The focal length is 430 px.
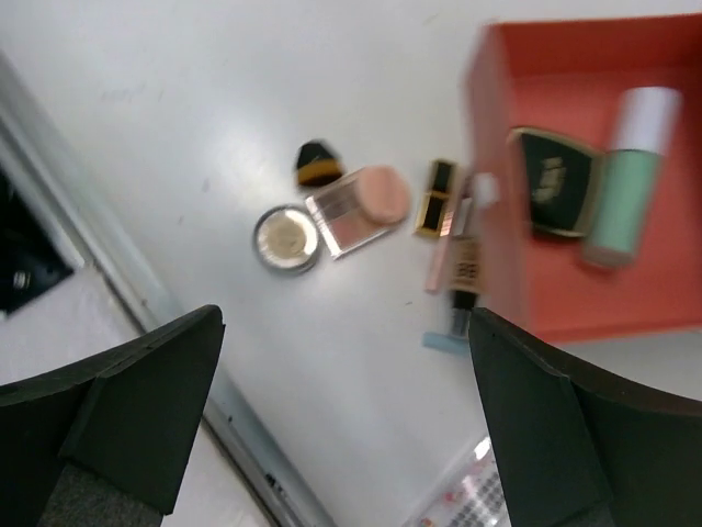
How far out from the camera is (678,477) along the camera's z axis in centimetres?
5.4

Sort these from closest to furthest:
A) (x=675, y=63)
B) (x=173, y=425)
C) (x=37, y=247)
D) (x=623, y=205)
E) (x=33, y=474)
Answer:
1. (x=33, y=474)
2. (x=173, y=425)
3. (x=623, y=205)
4. (x=675, y=63)
5. (x=37, y=247)

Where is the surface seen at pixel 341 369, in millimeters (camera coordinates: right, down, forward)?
(-18, 101, 399)

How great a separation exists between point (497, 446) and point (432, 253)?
1.024 feet

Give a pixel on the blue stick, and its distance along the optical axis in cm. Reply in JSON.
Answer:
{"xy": [444, 338], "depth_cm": 40.4}

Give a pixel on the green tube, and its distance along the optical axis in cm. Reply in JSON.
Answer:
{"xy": [631, 209], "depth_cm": 26.2}

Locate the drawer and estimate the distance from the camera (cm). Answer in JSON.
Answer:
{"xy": [548, 291], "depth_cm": 27.9}

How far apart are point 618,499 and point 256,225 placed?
0.36 metres

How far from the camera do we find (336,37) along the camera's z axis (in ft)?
1.46

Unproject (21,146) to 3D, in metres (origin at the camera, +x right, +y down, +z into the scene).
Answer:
(-0.318, -0.106, 0.399)

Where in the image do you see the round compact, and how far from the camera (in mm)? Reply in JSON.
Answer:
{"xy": [287, 239], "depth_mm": 388}

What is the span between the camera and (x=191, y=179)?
1.344ft

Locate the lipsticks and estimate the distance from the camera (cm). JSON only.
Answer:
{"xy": [439, 198], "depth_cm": 41.1}

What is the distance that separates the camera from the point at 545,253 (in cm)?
28.3

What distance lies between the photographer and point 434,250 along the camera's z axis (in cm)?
42.2

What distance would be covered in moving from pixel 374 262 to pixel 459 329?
0.329 ft

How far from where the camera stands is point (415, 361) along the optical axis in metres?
0.41

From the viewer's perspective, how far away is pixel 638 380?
1.397ft

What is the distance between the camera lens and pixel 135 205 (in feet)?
1.32

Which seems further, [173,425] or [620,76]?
[620,76]

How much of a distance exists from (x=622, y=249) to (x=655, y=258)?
4.4 centimetres

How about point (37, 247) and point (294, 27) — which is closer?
point (37, 247)

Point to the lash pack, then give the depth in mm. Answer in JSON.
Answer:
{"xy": [474, 492], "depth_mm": 394}
